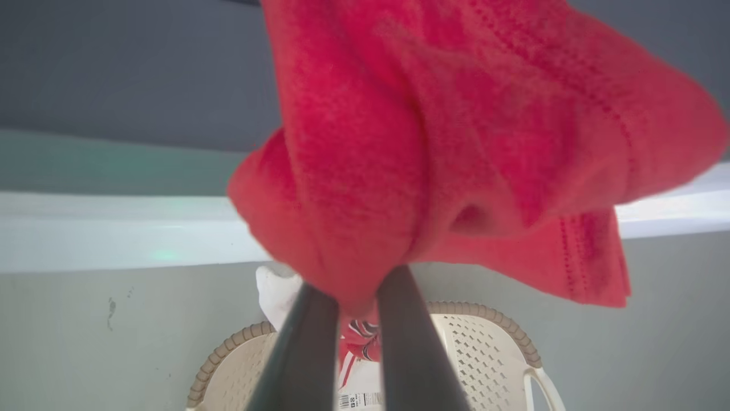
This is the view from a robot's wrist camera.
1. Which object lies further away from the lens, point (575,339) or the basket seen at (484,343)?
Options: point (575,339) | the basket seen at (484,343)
point (575,339)
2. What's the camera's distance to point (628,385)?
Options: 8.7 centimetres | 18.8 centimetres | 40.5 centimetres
40.5 centimetres
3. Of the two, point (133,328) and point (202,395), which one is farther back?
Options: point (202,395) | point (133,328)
point (133,328)
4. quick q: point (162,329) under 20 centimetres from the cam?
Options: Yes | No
No
